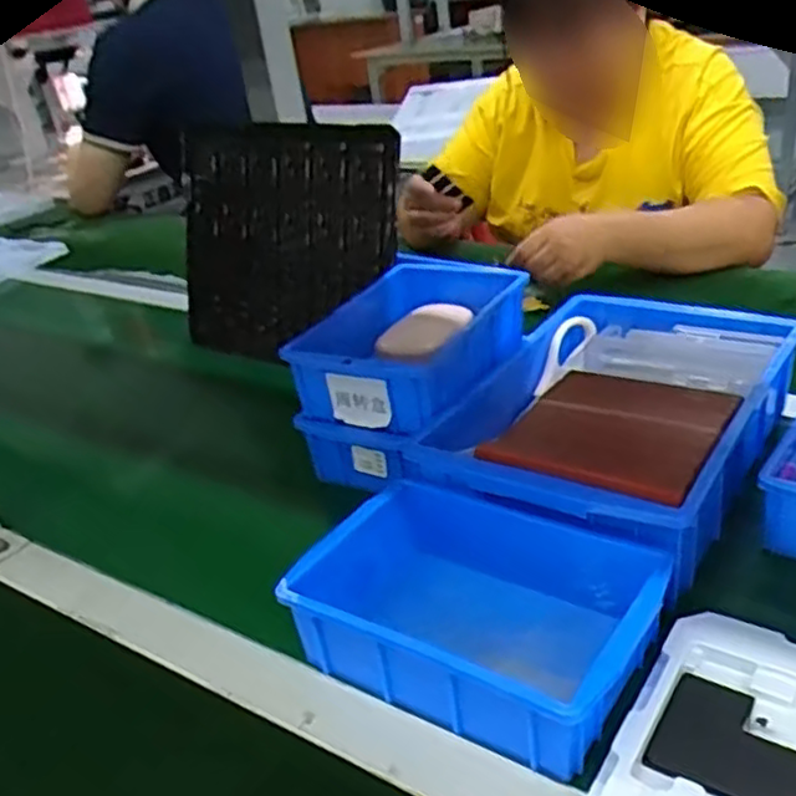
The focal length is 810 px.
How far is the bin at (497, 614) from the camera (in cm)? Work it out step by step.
Edge pixels: (307, 550), (621, 694)
Real size ≈ 21.1 cm
Size in pixels = √((621 − 307)² + (694 − 550)²) = 345 px
Depth = focal length × real size ÷ size in pixels = 810 × 21.1 ÷ 345 = 49.5 cm
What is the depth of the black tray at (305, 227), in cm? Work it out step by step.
Edge pixels: (276, 123), (276, 360)
Real size ≈ 26.7 cm
Size in pixels = 360 − 123 = 237 px
Depth = focal length × real size ÷ size in pixels = 810 × 26.7 ÷ 237 = 91.3 cm
